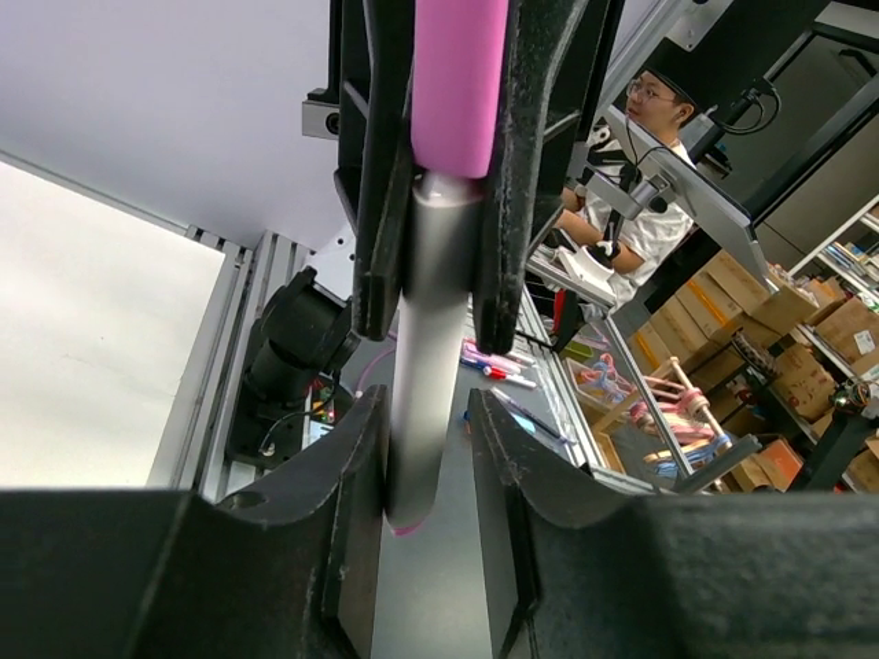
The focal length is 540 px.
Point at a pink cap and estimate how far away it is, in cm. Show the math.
Location: (458, 83)
Edges: (413, 86), (499, 90)
Apparent span = √((499 − 413)² + (90 − 86)²) = 86 px
Actual span ≈ 1.2 cm
Distance = focal length × actual span / apparent span = 540 × 1.2 / 86 = 7.5 cm
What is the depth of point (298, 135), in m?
0.701
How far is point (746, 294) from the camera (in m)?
3.476
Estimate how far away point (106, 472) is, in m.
0.413
